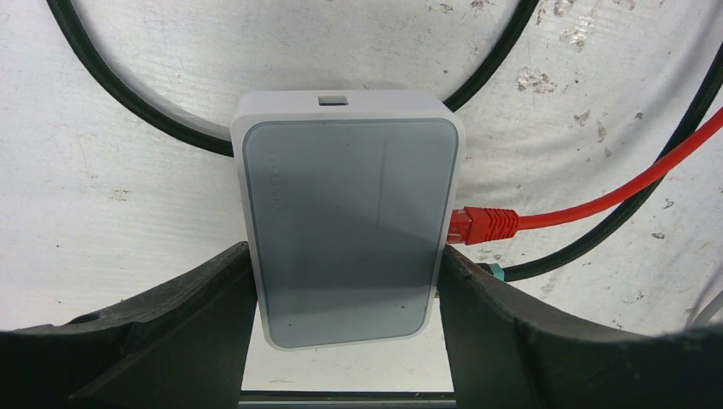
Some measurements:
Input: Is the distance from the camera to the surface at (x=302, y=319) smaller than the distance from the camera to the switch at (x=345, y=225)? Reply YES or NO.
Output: NO
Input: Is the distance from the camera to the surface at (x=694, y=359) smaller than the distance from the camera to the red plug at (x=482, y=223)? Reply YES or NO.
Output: YES
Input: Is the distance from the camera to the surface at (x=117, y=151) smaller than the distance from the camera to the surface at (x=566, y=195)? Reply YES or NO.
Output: YES
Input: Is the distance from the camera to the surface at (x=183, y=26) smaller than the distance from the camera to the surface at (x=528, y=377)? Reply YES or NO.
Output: NO
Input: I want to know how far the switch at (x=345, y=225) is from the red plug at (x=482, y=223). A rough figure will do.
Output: 6 cm
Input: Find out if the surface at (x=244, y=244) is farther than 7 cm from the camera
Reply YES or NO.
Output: YES
